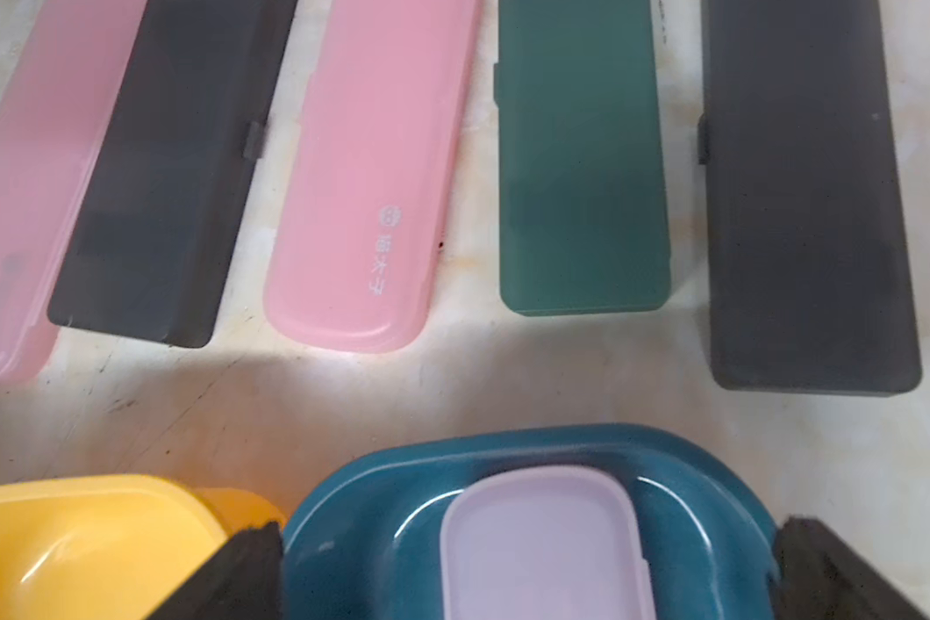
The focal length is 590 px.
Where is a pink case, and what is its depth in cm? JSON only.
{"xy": [30, 177], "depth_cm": 32.2}
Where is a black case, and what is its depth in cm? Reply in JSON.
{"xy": [179, 147], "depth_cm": 29.9}
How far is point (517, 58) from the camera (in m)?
0.278
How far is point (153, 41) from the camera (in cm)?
32.1
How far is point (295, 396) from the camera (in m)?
0.277
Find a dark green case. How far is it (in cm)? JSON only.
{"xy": [578, 94], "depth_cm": 26.7}
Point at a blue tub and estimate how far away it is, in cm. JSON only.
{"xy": [368, 586], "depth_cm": 23.4}
